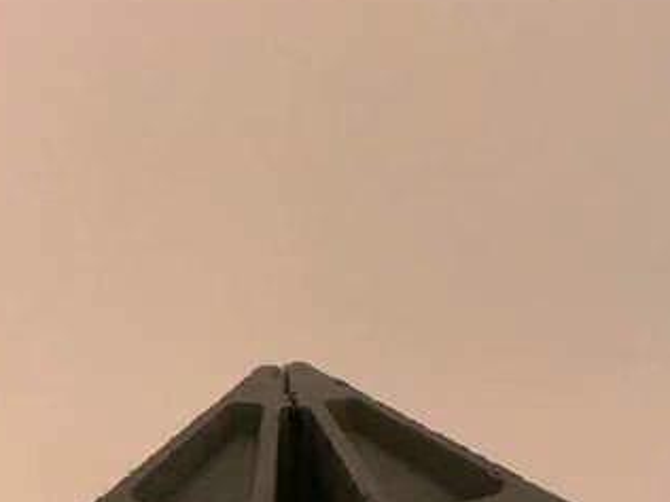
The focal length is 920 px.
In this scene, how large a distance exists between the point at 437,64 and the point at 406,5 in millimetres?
38

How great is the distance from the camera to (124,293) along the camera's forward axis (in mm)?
551

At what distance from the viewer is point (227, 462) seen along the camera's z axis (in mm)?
100

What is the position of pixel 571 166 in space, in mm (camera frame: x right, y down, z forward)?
(136, -50, 558)

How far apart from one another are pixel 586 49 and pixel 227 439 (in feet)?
1.57

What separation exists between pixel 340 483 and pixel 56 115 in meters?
0.46

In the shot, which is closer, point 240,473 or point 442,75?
point 240,473

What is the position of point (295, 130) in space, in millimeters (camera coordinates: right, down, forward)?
(-24, -70, 532)

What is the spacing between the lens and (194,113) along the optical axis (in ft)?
1.72

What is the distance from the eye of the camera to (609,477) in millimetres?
628

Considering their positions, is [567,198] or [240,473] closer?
[240,473]

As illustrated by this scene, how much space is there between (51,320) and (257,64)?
201 mm

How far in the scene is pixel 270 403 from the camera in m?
0.12

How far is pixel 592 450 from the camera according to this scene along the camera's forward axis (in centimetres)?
62.0

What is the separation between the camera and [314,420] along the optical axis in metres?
0.12

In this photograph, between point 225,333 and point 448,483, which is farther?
point 225,333

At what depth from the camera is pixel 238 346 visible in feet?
1.87

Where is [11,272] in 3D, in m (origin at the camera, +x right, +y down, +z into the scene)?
(-0.197, 0.013, 0.540)

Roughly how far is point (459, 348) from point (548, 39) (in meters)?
0.19

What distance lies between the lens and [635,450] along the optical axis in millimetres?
624

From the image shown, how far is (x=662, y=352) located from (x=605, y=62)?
0.621 feet
